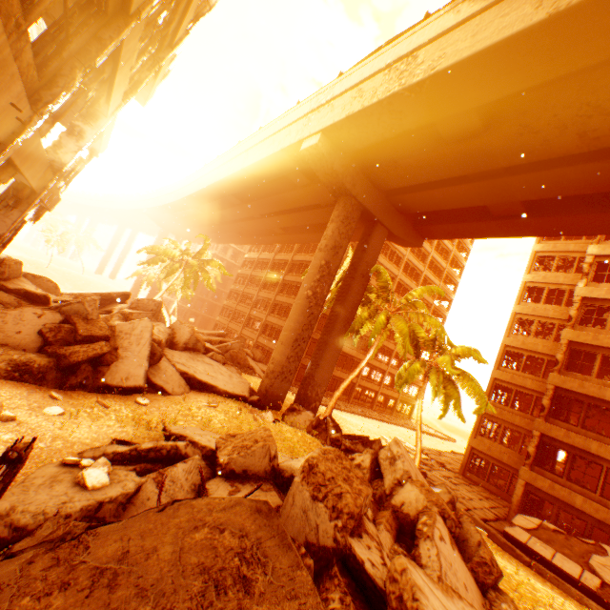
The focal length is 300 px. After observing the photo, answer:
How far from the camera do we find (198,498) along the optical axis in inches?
141

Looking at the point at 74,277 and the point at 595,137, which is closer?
the point at 595,137

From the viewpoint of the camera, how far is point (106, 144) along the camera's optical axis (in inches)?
483

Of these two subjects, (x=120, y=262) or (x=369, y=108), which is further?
(x=120, y=262)

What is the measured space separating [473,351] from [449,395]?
2.64m

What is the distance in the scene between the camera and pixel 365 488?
17.6 feet

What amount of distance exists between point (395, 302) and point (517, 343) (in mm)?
12576

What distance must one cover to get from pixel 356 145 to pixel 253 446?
15589 millimetres

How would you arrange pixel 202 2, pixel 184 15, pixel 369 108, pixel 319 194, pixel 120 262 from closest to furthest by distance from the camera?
pixel 184 15 → pixel 202 2 → pixel 369 108 → pixel 319 194 → pixel 120 262

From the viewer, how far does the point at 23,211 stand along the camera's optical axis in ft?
27.4

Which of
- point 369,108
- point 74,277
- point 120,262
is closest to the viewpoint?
point 369,108

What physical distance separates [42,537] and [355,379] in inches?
1476

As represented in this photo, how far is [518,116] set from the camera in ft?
39.1

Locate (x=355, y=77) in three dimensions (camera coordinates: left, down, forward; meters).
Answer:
(-2.44, -11.07, 14.85)

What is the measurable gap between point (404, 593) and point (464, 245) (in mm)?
54330

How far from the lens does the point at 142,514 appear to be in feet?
10.8

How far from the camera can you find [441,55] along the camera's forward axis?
36.0ft

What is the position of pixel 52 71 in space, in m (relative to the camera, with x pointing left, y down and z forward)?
(3.79, -3.52, 4.59)

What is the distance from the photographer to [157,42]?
890cm

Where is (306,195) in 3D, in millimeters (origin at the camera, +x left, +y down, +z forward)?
(-113, -8627, 24109)

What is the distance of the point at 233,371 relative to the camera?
19.9 metres

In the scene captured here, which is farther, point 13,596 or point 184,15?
point 184,15

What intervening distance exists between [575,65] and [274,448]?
45.2ft
